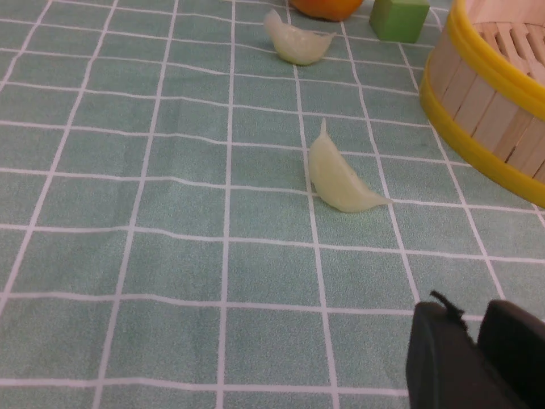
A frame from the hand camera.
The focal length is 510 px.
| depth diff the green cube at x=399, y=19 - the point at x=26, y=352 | 23 cm. |
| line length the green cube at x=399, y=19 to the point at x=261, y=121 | 18 cm. |
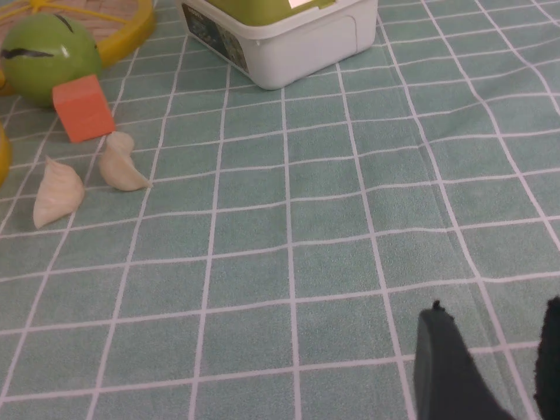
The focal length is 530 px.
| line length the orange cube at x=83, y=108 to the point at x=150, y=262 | 16 cm. |
